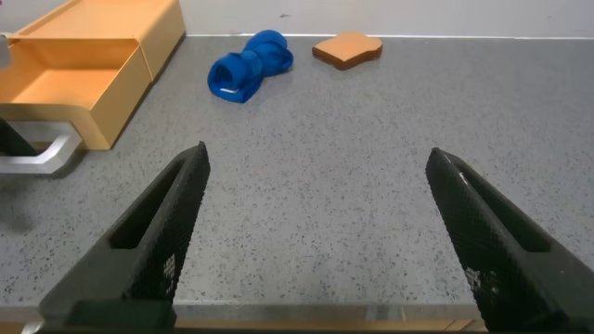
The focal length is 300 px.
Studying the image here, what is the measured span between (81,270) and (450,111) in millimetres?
476

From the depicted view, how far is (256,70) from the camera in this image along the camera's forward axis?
457 millimetres

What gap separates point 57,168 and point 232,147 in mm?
196

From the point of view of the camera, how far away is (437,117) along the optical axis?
0.429 meters

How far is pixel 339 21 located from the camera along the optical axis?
0.614m

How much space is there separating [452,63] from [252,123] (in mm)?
394

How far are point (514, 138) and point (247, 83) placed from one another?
1.239 ft

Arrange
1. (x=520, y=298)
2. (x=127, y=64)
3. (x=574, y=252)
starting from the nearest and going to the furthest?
1. (x=520, y=298)
2. (x=574, y=252)
3. (x=127, y=64)

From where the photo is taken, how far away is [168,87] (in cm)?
49.0

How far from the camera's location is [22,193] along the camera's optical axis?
33.0 centimetres

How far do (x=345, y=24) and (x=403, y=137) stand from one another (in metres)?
0.342

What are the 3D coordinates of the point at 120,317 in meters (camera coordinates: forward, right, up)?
(0.058, -0.034, -0.029)

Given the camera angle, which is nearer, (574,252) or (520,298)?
(520,298)

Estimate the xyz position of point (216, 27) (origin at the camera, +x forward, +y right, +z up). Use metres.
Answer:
(0.629, -0.164, 0.300)

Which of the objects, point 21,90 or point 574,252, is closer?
point 574,252

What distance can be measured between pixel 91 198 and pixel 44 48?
30.7 centimetres

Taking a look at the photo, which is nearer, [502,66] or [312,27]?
[502,66]

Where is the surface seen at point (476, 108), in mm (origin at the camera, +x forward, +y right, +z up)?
(447, 271, 93)

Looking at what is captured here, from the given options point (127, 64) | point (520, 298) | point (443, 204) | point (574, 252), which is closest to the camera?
point (520, 298)

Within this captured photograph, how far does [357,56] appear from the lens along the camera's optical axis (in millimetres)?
527

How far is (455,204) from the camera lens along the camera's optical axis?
0.100 m

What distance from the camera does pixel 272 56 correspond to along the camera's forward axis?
48.6 cm

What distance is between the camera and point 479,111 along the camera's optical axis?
0.439 meters
